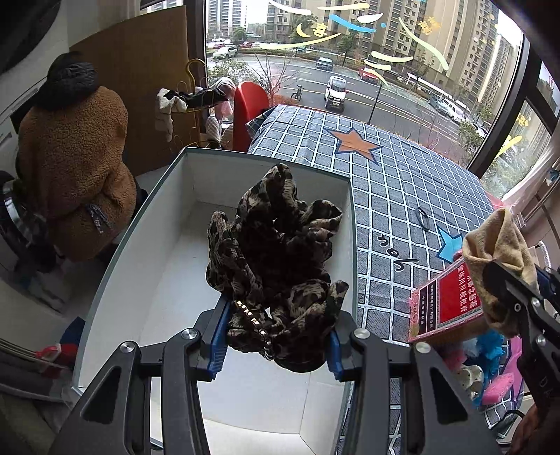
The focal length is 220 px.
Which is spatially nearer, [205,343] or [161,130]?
[205,343]

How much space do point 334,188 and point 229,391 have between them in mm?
250

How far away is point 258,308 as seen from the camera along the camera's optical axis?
0.304 ft

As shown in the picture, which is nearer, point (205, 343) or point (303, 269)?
point (205, 343)

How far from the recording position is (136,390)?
0.048 metres

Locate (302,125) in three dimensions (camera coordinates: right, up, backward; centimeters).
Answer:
(6.7, 27.5, -46.8)

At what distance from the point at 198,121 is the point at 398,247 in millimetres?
1163

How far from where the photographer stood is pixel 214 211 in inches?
11.77

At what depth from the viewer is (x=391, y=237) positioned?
12.19 inches

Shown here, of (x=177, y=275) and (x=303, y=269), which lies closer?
(x=303, y=269)

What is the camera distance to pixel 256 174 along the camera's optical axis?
24.7cm

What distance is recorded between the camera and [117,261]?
14.6 centimetres

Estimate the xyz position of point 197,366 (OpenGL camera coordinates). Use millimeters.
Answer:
(-27, -45, -63)

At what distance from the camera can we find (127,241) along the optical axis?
159mm

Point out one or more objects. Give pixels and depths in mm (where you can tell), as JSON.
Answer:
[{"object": "tan sock", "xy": [497, 245]}, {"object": "red packet", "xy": [452, 298], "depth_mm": 167}, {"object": "open white box", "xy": [140, 231], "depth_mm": 176}]

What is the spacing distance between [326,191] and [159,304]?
0.237 metres

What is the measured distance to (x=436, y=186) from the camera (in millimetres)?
412

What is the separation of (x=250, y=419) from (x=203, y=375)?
0.171 meters
